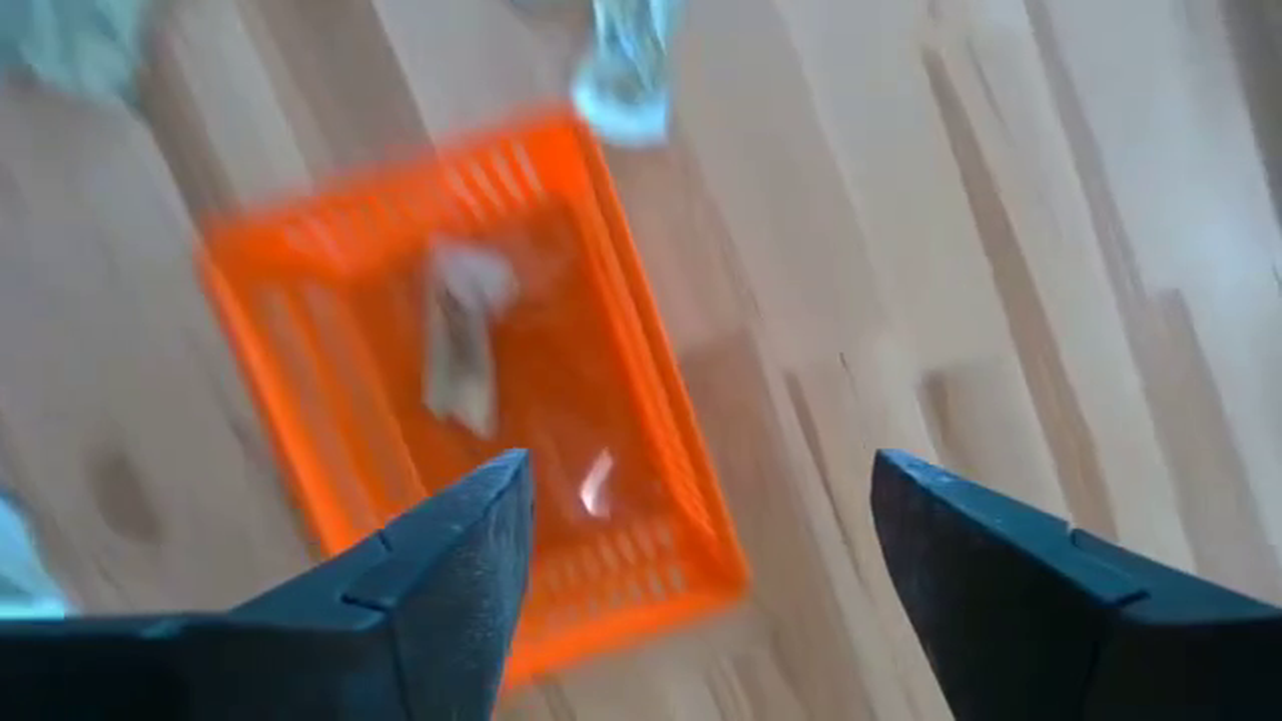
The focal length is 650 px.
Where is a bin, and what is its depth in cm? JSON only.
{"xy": [690, 531], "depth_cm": 22.8}
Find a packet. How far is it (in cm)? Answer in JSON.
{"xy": [461, 329], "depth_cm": 22.6}
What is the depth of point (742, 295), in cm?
24.4
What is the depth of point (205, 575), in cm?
23.9
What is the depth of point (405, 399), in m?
0.236
